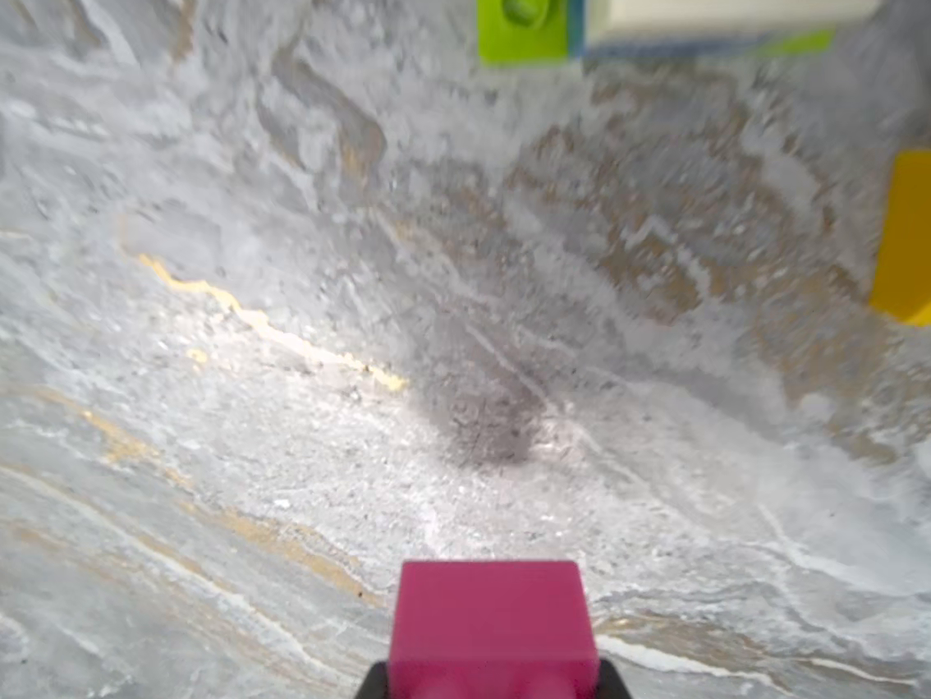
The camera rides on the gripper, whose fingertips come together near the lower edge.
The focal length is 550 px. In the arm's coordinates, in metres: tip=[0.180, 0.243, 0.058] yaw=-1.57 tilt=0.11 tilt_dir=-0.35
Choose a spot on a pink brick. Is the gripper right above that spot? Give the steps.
Pink brick: at (490, 646)
Where the gripper would land: (500, 695)
Offset right in the picture ≈ -0.001 m
Offset up in the picture ≈ 0.016 m
Picture right, in the arm's axes = (cos(yaw), sin(yaw)) = (cos(-1.57), sin(-1.57)) = (0.001, -1.000)
Picture up, in the arm's axes = (-sin(yaw), cos(yaw)) = (1.000, 0.001)
Move = offset right * picture right + offset up * picture up = -0.001 * (0.001, -1.000) + 0.016 * (1.000, 0.001) = (0.016, 0.001) m
New position = tip + move = (0.180, 0.243) + (0.016, 0.001) = (0.196, 0.244) m
Distance to move = sqrt(0.016^2 + 0.001^2) = 0.016 m
Lined up (within 0.02 m)? 0.016 < 0.02, so yes
